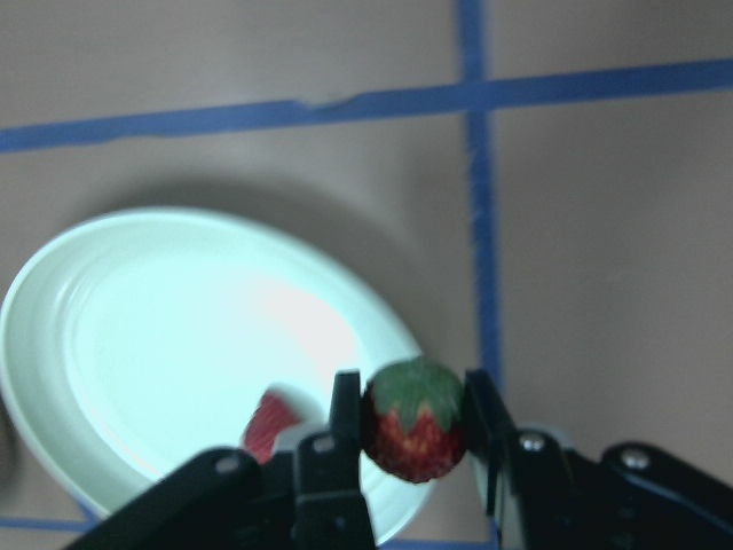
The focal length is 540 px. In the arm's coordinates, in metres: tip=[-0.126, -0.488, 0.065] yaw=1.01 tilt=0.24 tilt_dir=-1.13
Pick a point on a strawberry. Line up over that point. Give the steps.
Strawberry: at (414, 398)
Going straight down, the gripper lands at: (414, 402)
Gap right in the picture ≈ 0.002 m
Gap up in the picture ≈ 0.016 m
Picture right, in the arm's axes = (cos(yaw), sin(yaw)) = (cos(1.01), sin(1.01)) = (0.532, 0.847)
Picture up, in the arm's axes = (-sin(yaw), cos(yaw)) = (-0.847, 0.532)
Move = gap right × picture right + gap up × picture up = 0.002 × (0.532, 0.847) + 0.016 × (-0.847, 0.532) = (-0.012, 0.010) m
Goal = tip + move = (-0.126, -0.488) + (-0.012, 0.010) = (-0.138, -0.478) m
Distance to move = √((-0.012)² + 0.010²) = 0.016 m
Lined up to begin with (within 0.02 m)? 0.016 < 0.02, so yes
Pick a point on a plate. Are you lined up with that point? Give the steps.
Plate: at (151, 323)
Going straight down, the gripper lands at: (414, 402)
Gap right in the picture ≈ -0.121 m
Gap up in the picture ≈ -0.012 m (measured in the arm's xy plane; from this camera angle, the point appears above the landing spot)
Picture right, in the arm's axes = (cos(yaw), sin(yaw)) = (cos(1.01), sin(1.01)) = (0.532, 0.847)
Picture up, in the arm's axes = (-sin(yaw), cos(yaw)) = (-0.847, 0.532)
Move = gap right × picture right + gap up × picture up = -0.121 × (0.532, 0.847) + (-0.012) × (-0.847, 0.532) = (-0.054, -0.109) m
Goal = tip + move = (-0.126, -0.488) + (-0.054, -0.109) = (-0.180, -0.597) m
Distance to move = √((-0.054)² + (-0.109)²) = 0.122 m
Lined up (within 0.02 m)? 0.122 ≥ 0.02, so no
